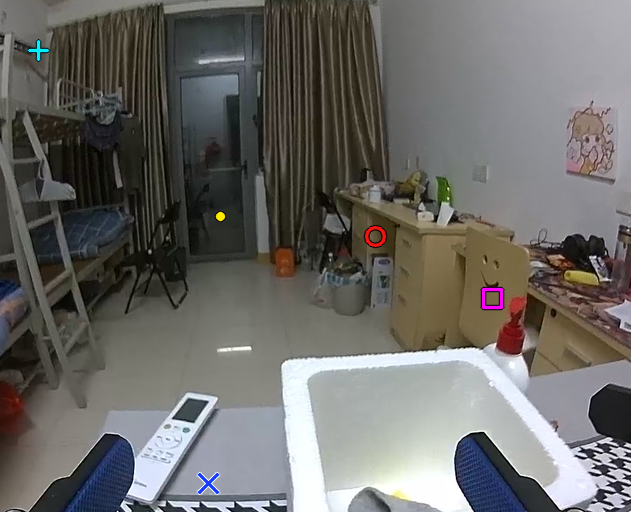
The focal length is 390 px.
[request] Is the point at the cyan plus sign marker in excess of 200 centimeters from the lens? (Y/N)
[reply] Y.
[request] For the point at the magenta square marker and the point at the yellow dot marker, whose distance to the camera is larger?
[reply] point at the yellow dot marker
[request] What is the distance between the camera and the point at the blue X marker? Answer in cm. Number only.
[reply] 33.9
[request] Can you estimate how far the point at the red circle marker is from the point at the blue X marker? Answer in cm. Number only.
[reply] 239.6
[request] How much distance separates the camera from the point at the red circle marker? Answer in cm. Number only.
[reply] 264.8
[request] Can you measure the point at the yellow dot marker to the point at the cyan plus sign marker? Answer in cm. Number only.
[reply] 269.3
